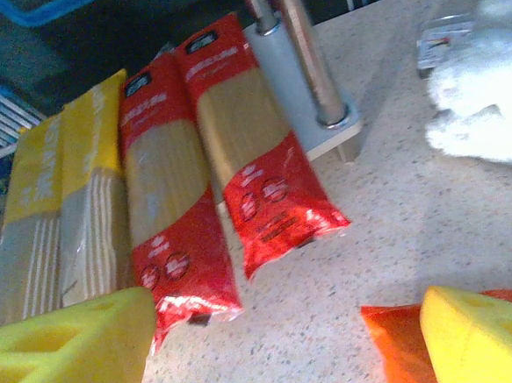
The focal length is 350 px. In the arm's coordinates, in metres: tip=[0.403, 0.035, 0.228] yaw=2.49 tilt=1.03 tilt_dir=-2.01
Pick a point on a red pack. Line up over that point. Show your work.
Red pack: pixel (279, 206)
Going straight down, the gripper lands at: (375, 352)
Gap right in the picture ≈ -0.043 m
Gap up in the picture ≈ 0.087 m
Picture right, in the arm's axes = (cos(yaw), sin(yaw)) = (cos(2.49), sin(2.49)) = (-0.795, 0.606)
Picture up, in the arm's axes = (-sin(yaw), cos(yaw)) = (-0.606, -0.795)
Move = gap right × picture right + gap up × picture up = -0.043 × (-0.795, 0.606) + 0.087 × (-0.606, -0.795) = (-0.019, -0.095) m
New position = tip + move = (0.403, 0.035) + (-0.019, -0.095) = (0.384, -0.060) m
Length of the move = √((-0.019)² + (-0.095)²) = 0.097 m
Already lined up (within 0.02 m)? 0.097 ≥ 0.02, so no
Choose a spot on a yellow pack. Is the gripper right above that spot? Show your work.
Yellow pack: pixel (33, 193)
Going straight down, the gripper lands at: (375, 352)
Gap right in the picture ≈ -0.311 m
Gap up in the picture ≈ 0.146 m
Picture right, in the arm's axes = (cos(yaw), sin(yaw)) = (cos(2.49), sin(2.49)) = (-0.795, 0.606)
Picture up, in the arm's axes = (-sin(yaw), cos(yaw)) = (-0.606, -0.795)
Move = gap right × picture right + gap up × picture up = -0.311 × (-0.795, 0.606) + 0.146 × (-0.606, -0.795) = (0.159, -0.305) m
New position = tip + move = (0.403, 0.035) + (0.159, -0.305) = (0.562, -0.270) m
Length of the move = √(0.159² + (-0.305)²) = 0.344 m
Lined up (within 0.02 m)? 0.344 ≥ 0.02, so no
